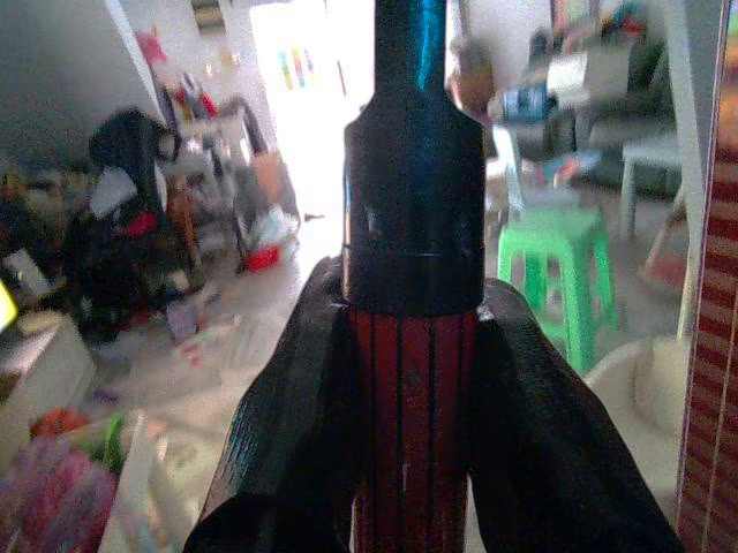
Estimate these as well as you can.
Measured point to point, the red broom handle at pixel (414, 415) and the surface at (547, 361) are 2.1 centimeters apart.
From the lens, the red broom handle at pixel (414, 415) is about 7.3 centimeters away.
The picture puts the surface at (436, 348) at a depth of 7.0 centimeters.
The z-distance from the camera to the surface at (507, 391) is 6.5 centimeters.
